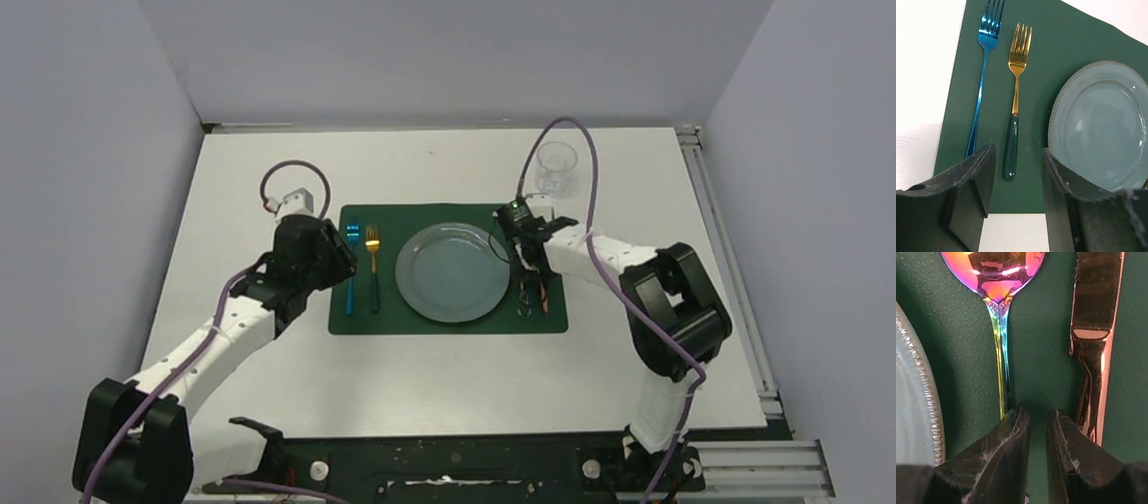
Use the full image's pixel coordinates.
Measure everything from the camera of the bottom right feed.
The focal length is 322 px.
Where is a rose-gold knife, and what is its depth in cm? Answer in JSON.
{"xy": [1098, 261], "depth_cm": 13.4}
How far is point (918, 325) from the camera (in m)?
0.136
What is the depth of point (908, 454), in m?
0.137
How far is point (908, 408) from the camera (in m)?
0.130
